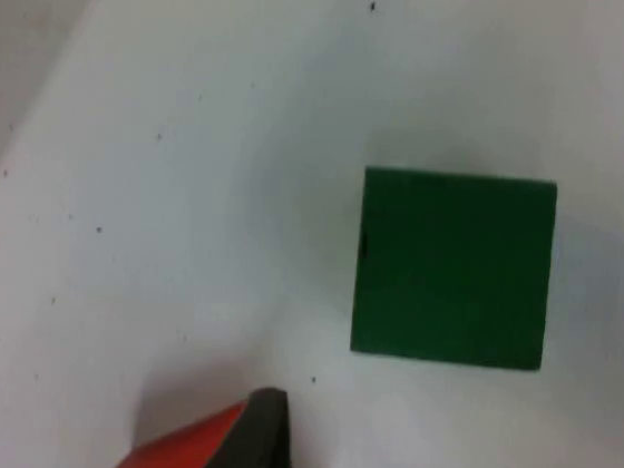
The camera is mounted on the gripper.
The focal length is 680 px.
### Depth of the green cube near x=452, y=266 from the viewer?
0.175 meters.

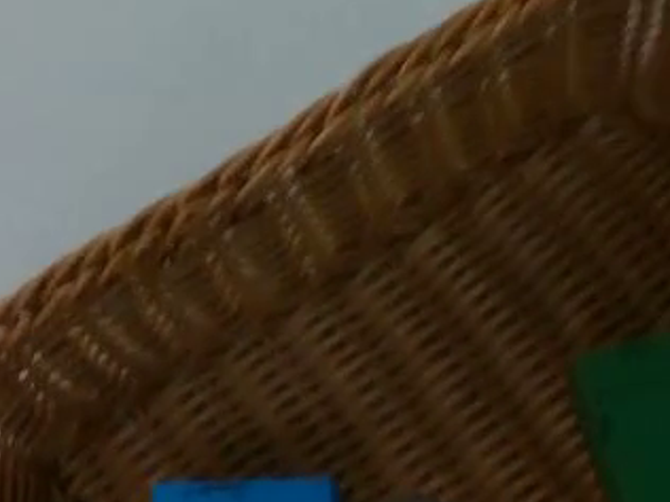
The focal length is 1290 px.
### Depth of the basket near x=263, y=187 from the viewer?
0.374 meters.

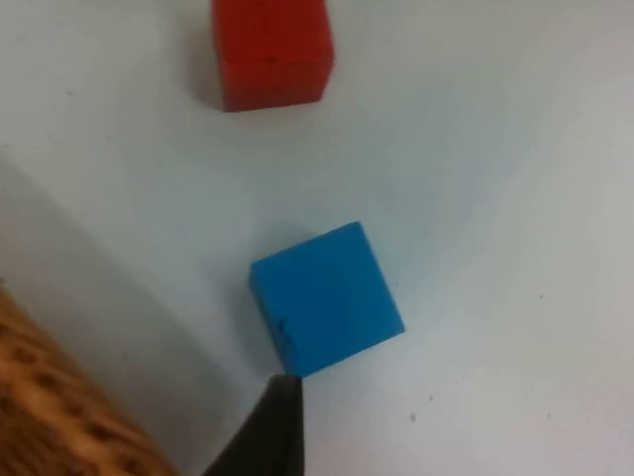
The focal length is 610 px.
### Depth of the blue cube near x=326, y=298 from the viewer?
0.242 meters.

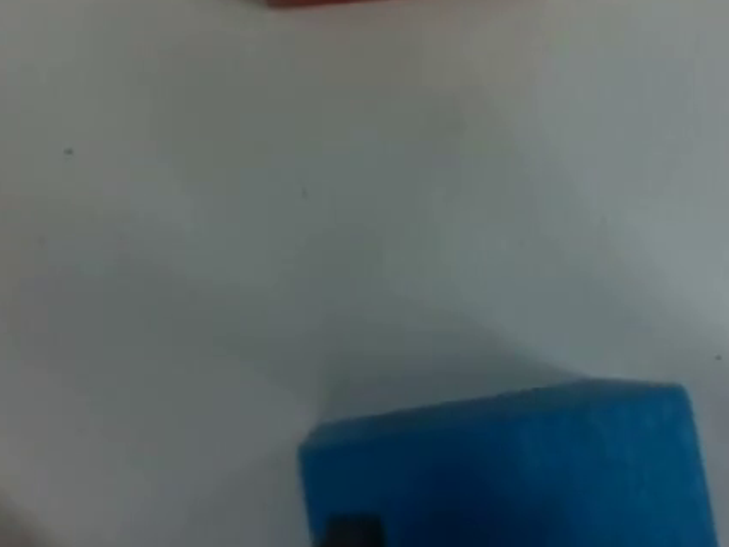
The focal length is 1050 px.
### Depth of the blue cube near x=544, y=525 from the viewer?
0.119 meters.

